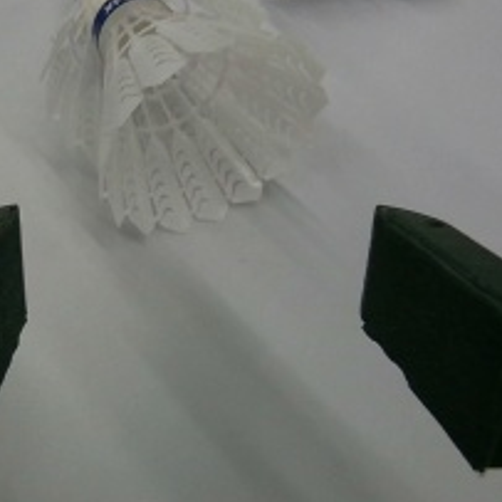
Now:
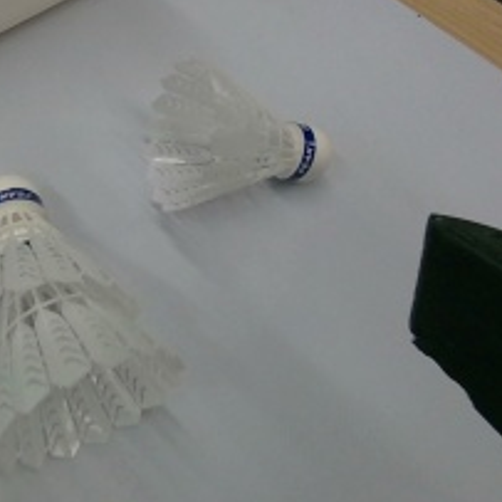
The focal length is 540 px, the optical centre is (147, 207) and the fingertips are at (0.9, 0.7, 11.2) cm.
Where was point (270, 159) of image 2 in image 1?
out of view
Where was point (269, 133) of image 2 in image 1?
out of view
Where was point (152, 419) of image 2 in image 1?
[274, 200]
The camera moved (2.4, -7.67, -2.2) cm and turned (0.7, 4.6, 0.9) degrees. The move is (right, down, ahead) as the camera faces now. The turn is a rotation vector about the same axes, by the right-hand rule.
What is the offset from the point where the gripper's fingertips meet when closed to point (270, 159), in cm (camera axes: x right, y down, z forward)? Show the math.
Match in image 1: out of view, so can't triangulate
Depth ≈ 23.0 cm
Right of the camera = (x - centre x) * depth / focal length = (270 - 147) * 23.0 / 540 = 5.2 cm
Down from the camera = (y - centre y) * depth / focal length = (159 - 207) * 23.0 / 540 = -2.0 cm
From the fingertips = (right, down, depth) - fingertips = (5.2, -2.0, 23.0) - (0.9, 0.7, 11.2) = (4.3, -2.7, 11.8) cm
Between the fingers? no
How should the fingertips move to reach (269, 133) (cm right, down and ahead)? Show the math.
Match in image 1: out of view, so can't triangulate
Depth ≈ 22.7 cm
Right of the camera = (x - centre x) * depth / focal length = (269 - 147) * 22.7 / 540 = 5.1 cm
Down from the camera = (y - centre y) * depth / focal length = (133 - 207) * 22.7 / 540 = -3.1 cm
From the fingertips = (right, down, depth) - fingertips = (5.1, -3.1, 22.7) - (0.9, 0.7, 11.2) = (4.2, -3.8, 11.5) cm
Between the fingers? no
